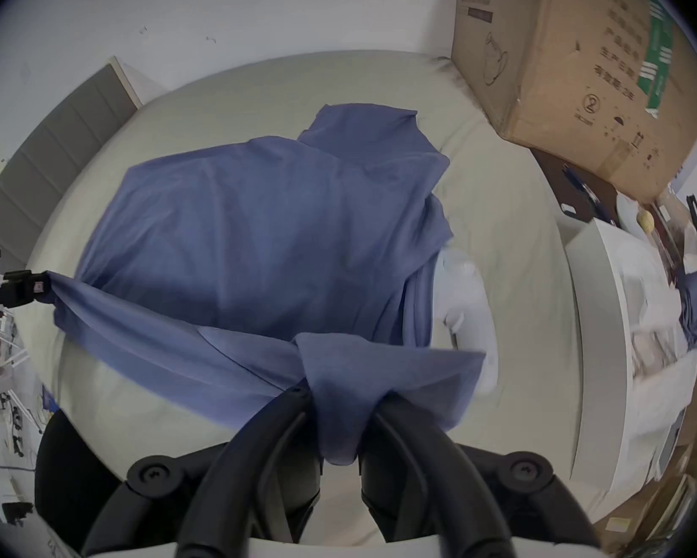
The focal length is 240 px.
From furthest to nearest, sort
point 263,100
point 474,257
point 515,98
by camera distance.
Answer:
1. point 263,100
2. point 515,98
3. point 474,257

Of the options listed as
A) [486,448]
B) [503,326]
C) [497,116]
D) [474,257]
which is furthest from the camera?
[497,116]

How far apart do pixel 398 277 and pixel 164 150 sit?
1.849ft

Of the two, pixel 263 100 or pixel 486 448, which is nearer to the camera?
pixel 486 448

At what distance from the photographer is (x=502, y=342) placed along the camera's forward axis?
0.19 metres

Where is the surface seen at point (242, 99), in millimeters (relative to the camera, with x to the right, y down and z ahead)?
(-254, -441, 445)

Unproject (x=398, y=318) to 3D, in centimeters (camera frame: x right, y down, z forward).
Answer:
(4.3, 3.3, 20.0)

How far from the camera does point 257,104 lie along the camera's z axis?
41.4 centimetres

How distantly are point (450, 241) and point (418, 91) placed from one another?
396 mm

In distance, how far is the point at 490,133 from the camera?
0.33 m

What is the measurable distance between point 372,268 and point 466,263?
0.08 meters

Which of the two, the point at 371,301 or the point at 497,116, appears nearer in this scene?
the point at 371,301

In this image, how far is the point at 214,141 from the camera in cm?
35.7

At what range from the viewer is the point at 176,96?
612 millimetres

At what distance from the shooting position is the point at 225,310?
0.690ft

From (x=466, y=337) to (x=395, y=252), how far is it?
0.10 m

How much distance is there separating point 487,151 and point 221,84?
0.81 metres

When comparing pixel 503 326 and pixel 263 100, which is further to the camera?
pixel 263 100

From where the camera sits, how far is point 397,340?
194 mm

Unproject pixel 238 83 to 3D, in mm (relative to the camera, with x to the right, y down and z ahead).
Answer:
(-326, -594, 522)

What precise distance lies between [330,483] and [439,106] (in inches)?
22.62

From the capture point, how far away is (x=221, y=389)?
172 mm

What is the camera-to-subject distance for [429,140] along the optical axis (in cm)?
31.3
